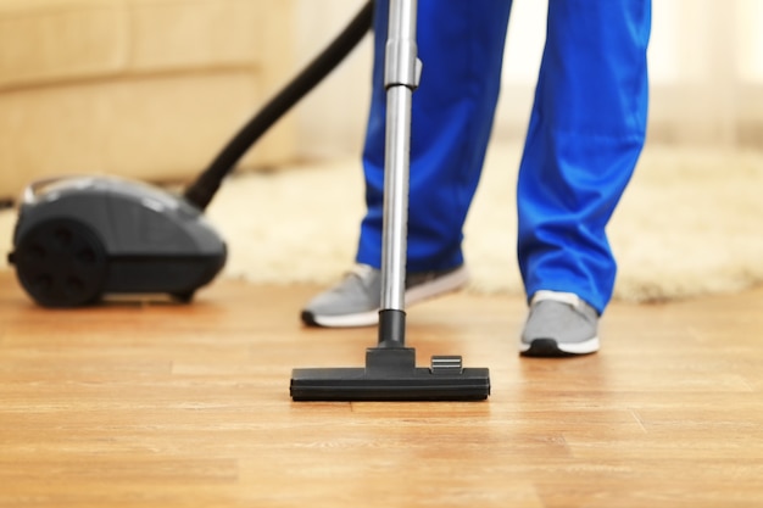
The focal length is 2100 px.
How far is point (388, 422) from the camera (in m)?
2.648
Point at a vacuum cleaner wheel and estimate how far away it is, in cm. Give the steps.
Pixel: (61, 263)
Edges: (20, 239), (102, 286)
Span in the image = sqrt((102 - 20)^2 + (286 - 239)^2) = 95 px
True span ≈ 15.3 cm
Distance from the camera = focal length * true span / span in the image = 2100 * 15.3 / 95 = 338.2 cm
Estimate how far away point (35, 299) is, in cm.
337.9
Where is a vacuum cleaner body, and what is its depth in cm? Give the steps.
Pixel: (111, 243)
Edges: (14, 235), (226, 247)
Span in the image = sqrt((226 - 14)^2 + (247 - 235)^2) = 212 px
True span ≈ 34.0 cm
Distance from the camera = focal length * true span / span in the image = 2100 * 34.0 / 212 = 336.8 cm
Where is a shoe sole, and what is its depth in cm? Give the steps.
Pixel: (410, 297)
Edges: (306, 324), (468, 277)
Span in the image = sqrt((468 - 306)^2 + (324 - 277)^2) = 169 px
True span ≈ 26.7 cm
Distance from the camera = focal length * true span / span in the image = 2100 * 26.7 / 169 = 331.8 cm
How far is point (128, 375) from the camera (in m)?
2.877
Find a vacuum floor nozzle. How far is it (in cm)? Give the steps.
Pixel: (393, 380)
Edges: (293, 383), (488, 378)
Span in the image = sqrt((488 - 293)^2 + (383 - 378)^2) = 195 px
True span ≈ 25.3 cm
Distance from the camera = focal length * true span / span in the image = 2100 * 25.3 / 195 = 272.5 cm
